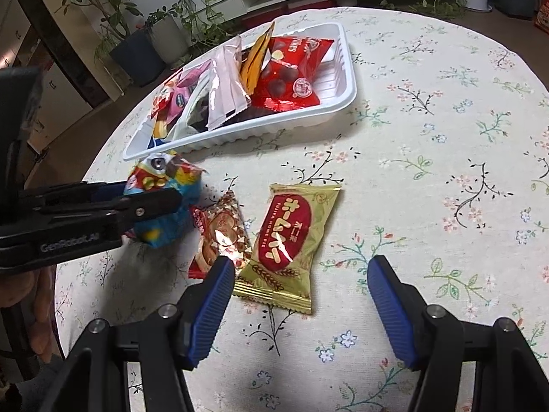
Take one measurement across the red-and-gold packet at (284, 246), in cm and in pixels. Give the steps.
Actual span ≈ 8.1 cm
Edges: (271, 304), (300, 184)
Apparent span = √((300 - 271)² + (304 - 184)²) = 123 px
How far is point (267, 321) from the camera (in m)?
0.146
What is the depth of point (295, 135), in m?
0.233
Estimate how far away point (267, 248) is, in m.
0.153
